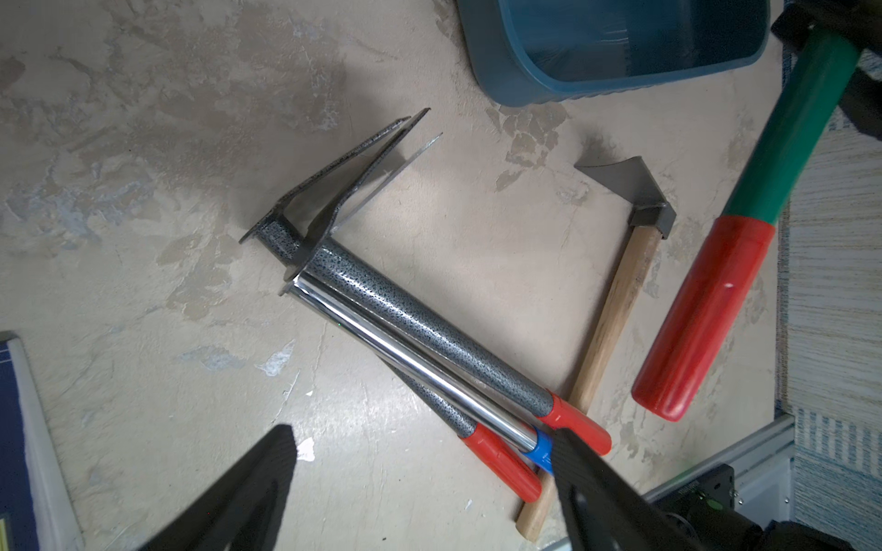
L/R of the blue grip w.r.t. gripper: right
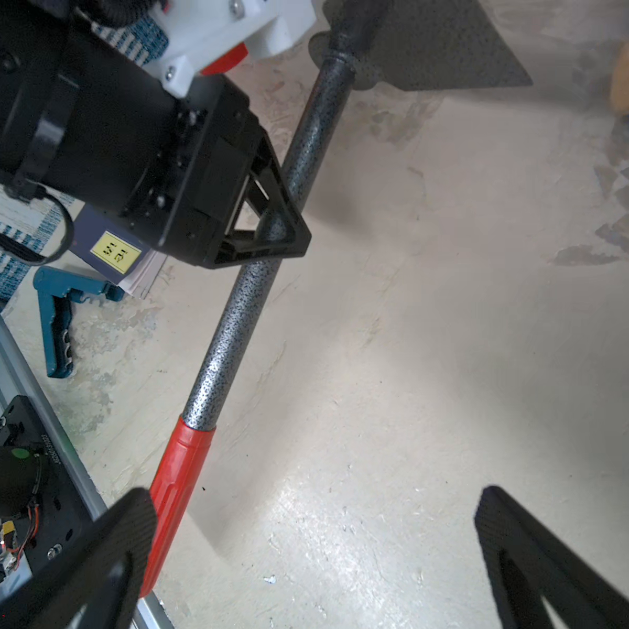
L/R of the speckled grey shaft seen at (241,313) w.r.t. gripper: left
